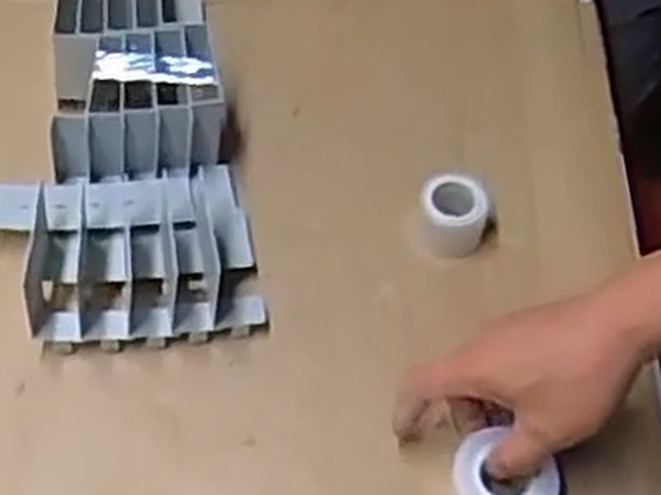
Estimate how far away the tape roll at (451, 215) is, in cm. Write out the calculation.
Edges: (455, 172), (455, 258)
Real size: about 5.8 cm
Size in the image = 258 - 172 = 86 px
Focal length: about 1130 px
Distance = focal length * real size / size in the image = 1130 * 5.8 / 86 = 76.2 cm
